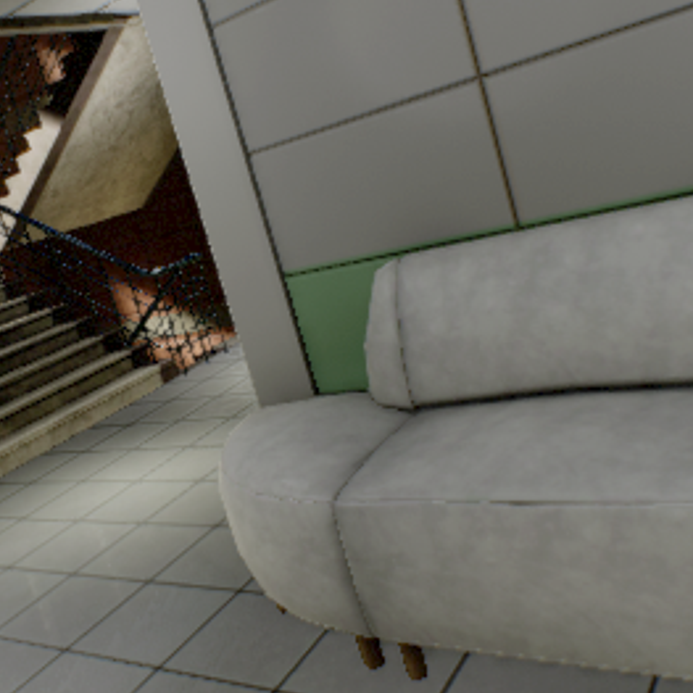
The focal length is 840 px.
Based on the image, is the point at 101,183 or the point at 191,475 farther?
the point at 101,183

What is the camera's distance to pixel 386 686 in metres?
2.57

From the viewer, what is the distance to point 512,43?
106 inches

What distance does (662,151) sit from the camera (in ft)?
8.59

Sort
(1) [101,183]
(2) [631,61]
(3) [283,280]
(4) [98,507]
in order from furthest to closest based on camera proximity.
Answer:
(1) [101,183] → (4) [98,507] → (3) [283,280] → (2) [631,61]

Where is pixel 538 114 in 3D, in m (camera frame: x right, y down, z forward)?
(0.56, -0.72, 2.73)

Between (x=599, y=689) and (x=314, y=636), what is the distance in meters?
0.91

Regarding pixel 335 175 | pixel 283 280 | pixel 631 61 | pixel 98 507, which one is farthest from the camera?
pixel 98 507

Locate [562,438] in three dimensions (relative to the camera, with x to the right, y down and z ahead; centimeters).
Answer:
(53, 23, 235)

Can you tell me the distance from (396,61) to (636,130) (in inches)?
30.4

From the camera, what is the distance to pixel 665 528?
6.67 ft

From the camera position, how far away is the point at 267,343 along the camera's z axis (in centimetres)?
346

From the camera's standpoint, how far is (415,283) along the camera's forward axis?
2908mm

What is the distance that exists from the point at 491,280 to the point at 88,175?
7.49 metres

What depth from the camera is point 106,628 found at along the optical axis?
3252mm

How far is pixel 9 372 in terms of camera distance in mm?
6867

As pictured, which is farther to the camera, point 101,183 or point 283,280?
point 101,183

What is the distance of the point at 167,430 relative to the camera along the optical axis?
229 inches

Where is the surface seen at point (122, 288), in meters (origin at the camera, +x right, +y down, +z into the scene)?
(-3.34, -0.86, 12.01)

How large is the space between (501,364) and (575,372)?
21 centimetres

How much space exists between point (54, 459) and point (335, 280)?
3.47 metres

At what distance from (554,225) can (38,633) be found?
2510 mm
